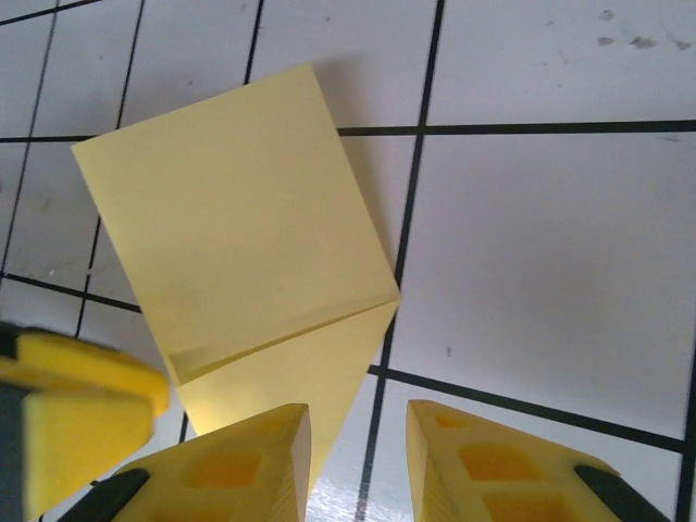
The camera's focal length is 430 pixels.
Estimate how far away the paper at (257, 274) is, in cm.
17.6
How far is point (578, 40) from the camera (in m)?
0.154
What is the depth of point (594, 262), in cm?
14.4
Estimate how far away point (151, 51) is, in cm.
26.3
